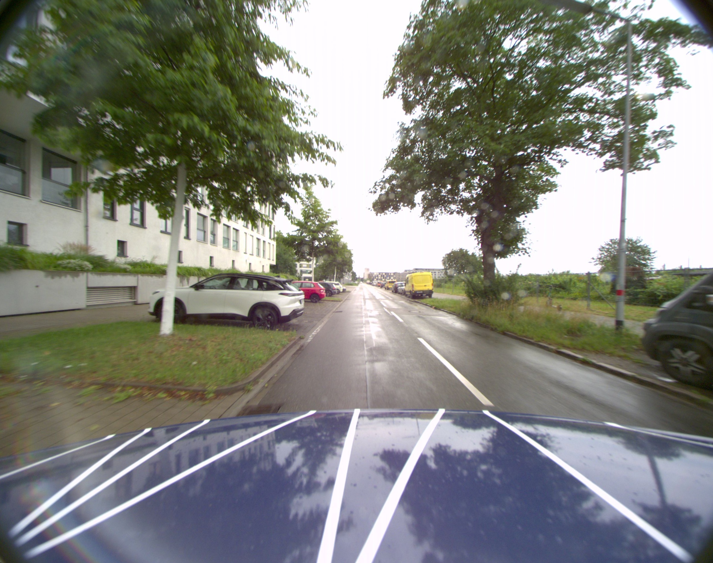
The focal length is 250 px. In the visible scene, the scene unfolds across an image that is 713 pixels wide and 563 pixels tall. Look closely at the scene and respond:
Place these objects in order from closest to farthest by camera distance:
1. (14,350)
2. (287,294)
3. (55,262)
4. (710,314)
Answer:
(710,314), (14,350), (287,294), (55,262)

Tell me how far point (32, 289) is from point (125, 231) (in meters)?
7.46

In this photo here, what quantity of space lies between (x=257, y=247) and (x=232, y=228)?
22.7 feet

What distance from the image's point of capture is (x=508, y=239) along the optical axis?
34.6 feet

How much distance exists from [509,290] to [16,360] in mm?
13591

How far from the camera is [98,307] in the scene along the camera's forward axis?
9.47m

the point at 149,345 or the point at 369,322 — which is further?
the point at 369,322

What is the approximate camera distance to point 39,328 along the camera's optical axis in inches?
259

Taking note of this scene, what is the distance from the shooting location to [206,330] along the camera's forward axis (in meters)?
7.32

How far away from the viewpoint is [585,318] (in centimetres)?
745

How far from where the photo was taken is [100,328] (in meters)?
6.81

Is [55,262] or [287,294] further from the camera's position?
[55,262]

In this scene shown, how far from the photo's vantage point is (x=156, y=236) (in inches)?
619

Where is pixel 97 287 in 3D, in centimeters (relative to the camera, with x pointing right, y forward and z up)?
(-976, 940, -14)

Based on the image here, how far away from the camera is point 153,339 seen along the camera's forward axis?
18.3 ft

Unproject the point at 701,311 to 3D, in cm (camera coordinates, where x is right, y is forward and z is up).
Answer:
(494, 359, -40)

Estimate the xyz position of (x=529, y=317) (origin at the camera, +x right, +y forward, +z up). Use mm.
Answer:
(5793, 8468, -1107)

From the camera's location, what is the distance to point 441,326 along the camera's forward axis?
8866 mm

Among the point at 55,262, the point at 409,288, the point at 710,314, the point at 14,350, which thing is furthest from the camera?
the point at 409,288

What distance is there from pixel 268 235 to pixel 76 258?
988 inches

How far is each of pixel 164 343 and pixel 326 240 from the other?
48.5ft

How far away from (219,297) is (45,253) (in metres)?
9.41

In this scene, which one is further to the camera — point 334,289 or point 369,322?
point 334,289
